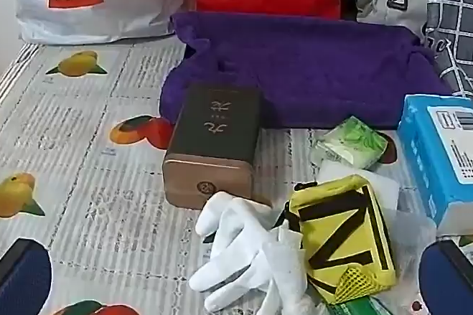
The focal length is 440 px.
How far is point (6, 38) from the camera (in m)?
0.82
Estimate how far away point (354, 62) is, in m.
0.62
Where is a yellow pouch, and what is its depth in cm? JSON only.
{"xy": [344, 235], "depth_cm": 35.0}
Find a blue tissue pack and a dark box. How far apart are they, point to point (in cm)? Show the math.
Blue tissue pack: at (459, 163), depth ≈ 39.0 cm
Dark box: at (212, 146), depth ≈ 39.3 cm
Offset in the image plane ≈ 23.9 cm
Depth offset = 39.3 - 39.0 = 0.3 cm
Straight-line distance = √(offset in the image plane² + depth offset²) = √(23.9² + 0.3²) = 23.9 cm
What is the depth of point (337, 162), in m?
0.42
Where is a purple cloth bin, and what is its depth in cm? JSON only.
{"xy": [301, 67], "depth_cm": 60.4}
